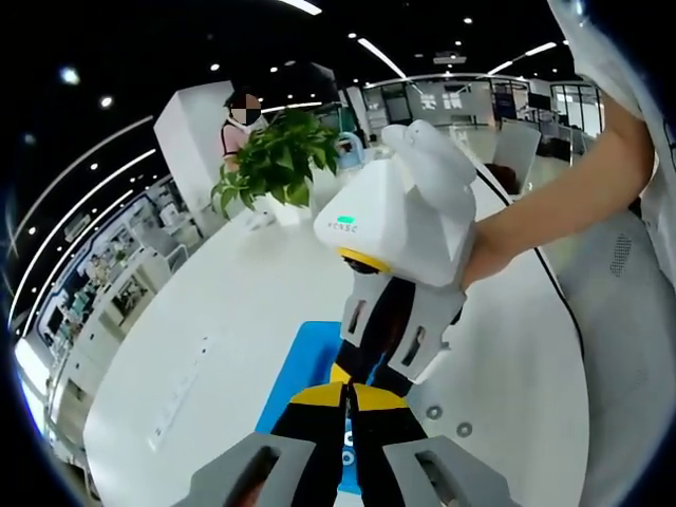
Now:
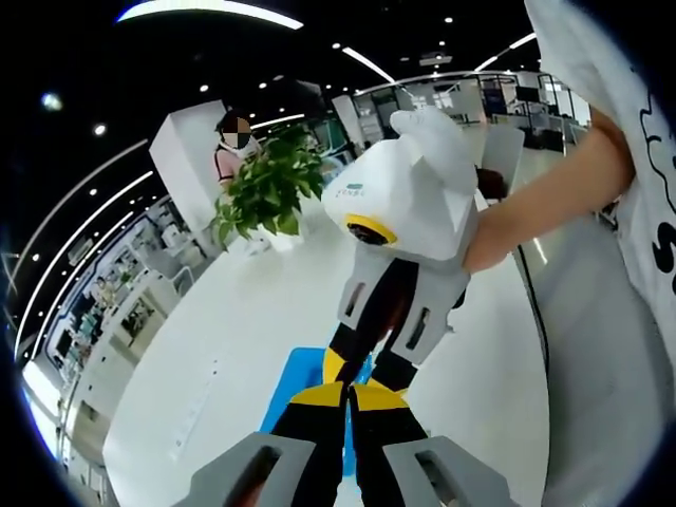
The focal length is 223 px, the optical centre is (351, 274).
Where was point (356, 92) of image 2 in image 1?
[366, 85]
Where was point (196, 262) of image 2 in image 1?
[193, 242]
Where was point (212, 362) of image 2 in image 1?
[202, 339]
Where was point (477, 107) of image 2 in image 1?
[487, 110]
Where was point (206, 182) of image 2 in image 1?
[209, 161]
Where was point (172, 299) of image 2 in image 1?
[165, 276]
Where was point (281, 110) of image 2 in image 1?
[289, 97]
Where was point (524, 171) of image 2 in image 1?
[532, 175]
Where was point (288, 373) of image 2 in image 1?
[297, 350]
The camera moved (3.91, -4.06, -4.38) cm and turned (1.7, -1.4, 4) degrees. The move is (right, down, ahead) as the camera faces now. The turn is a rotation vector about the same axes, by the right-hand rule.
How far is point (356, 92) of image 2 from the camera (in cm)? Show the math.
In image 1: (366, 85)
Lens distortion: too large to triangulate
Estimated depth ≈ 441.1 cm
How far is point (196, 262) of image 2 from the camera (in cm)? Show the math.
In image 1: (193, 242)
Lens distortion: too large to triangulate
Estimated depth ≈ 226.5 cm
